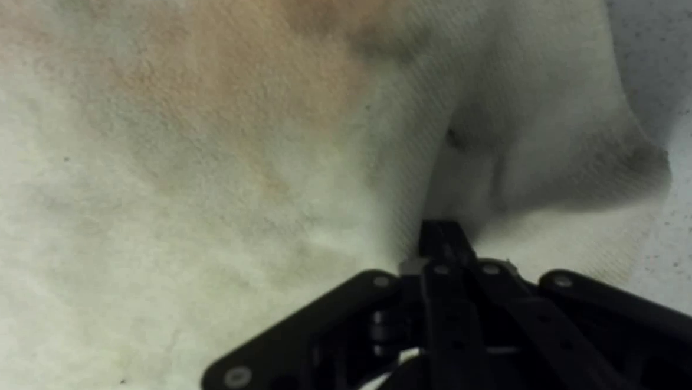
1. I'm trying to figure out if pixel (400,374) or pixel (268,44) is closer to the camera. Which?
That's pixel (400,374).
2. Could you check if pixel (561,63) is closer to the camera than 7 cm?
no
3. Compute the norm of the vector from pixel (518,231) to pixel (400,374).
roughly 9.9 cm
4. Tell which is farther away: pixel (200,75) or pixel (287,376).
The more distant is pixel (200,75).
